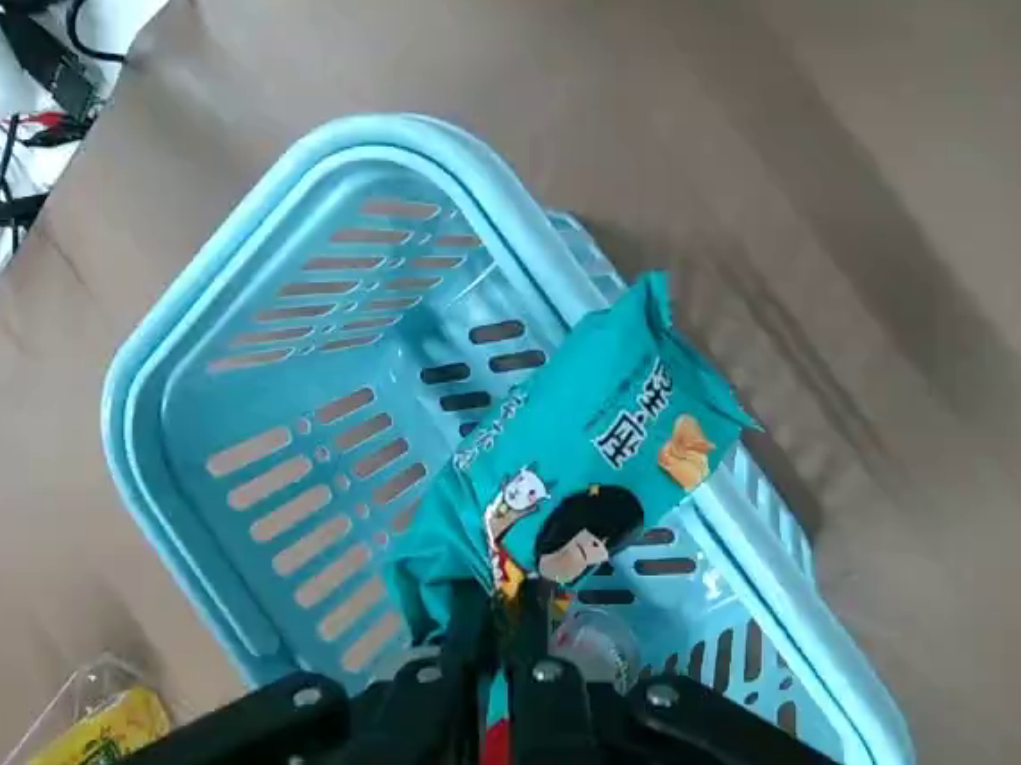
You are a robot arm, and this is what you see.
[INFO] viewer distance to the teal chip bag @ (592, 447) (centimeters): 15.0
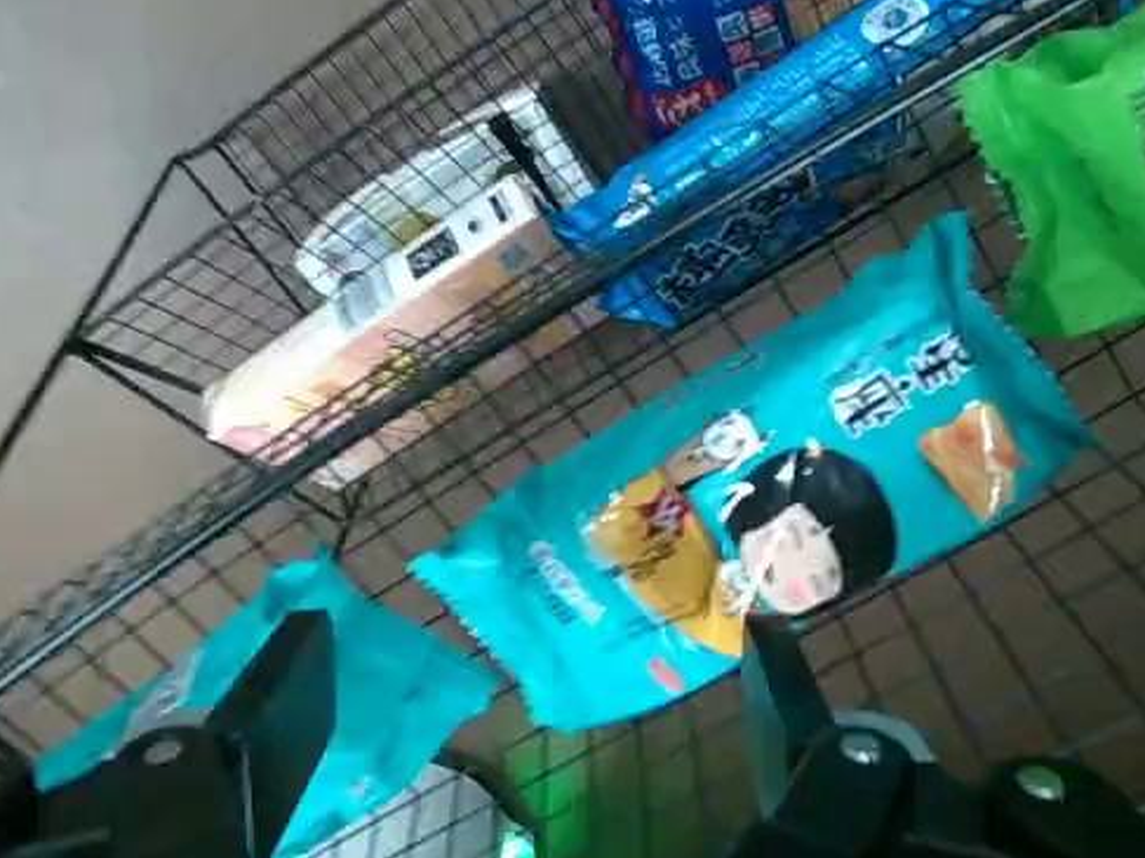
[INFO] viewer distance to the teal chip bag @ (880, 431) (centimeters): 15.8
